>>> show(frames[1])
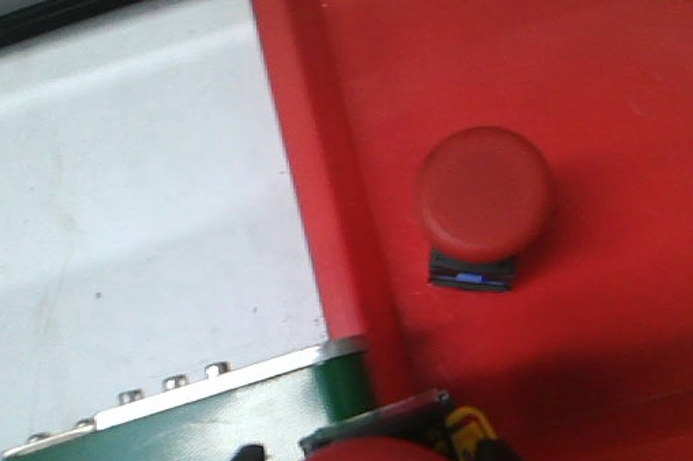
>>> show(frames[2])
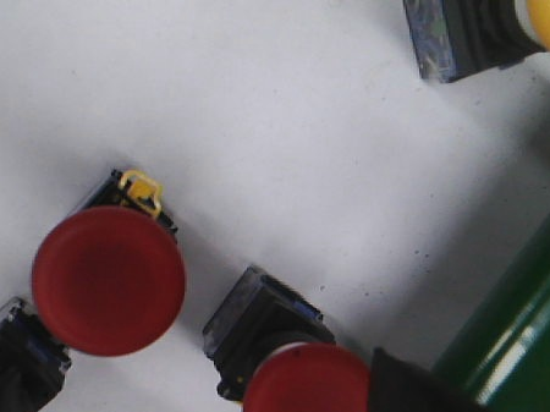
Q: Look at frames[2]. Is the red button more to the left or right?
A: left
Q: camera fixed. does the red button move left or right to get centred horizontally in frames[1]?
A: left
